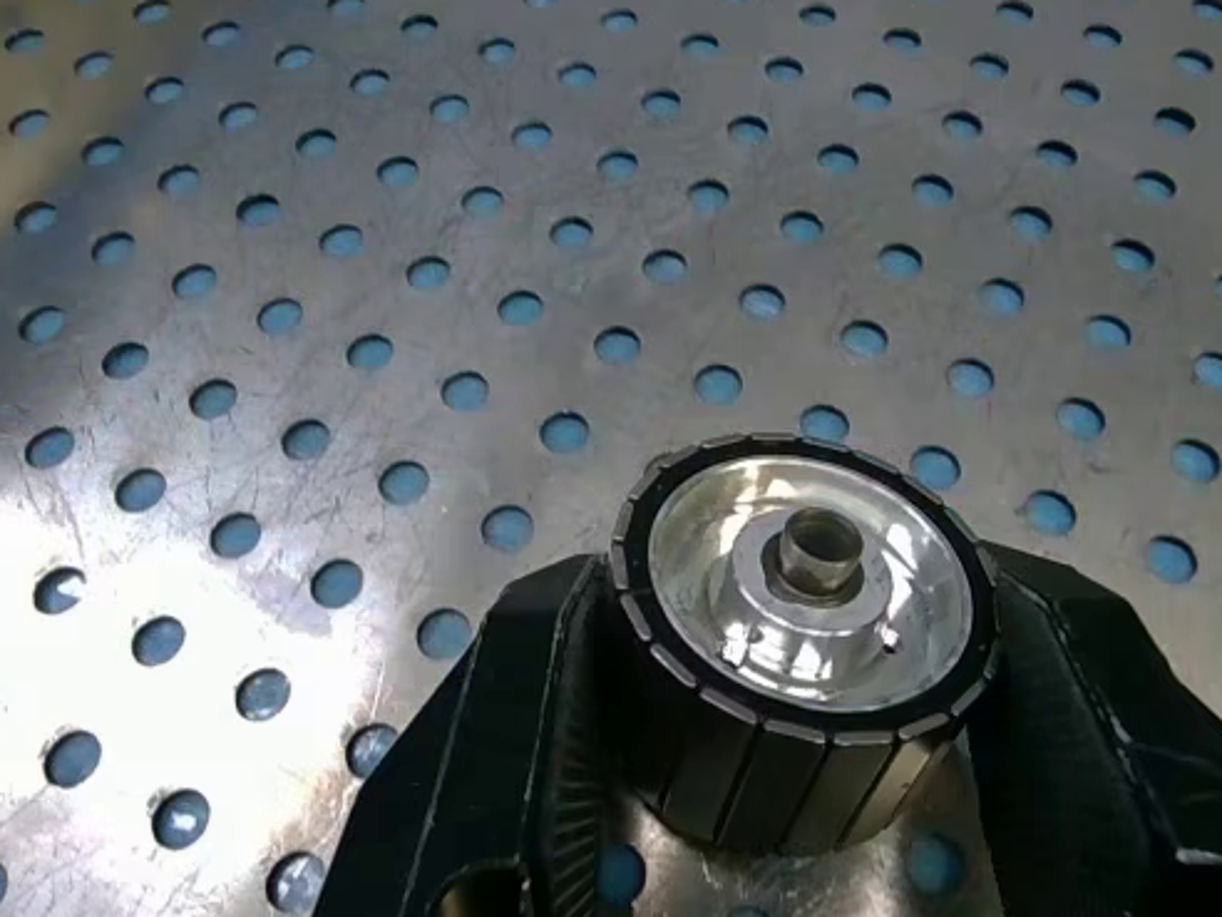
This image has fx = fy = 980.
1. I'm wondering whether the roller is less wide than 0.5 inches.
no
2. How far from the camera would you say the roller is (inches)? A rough figure will do.
~3 inches
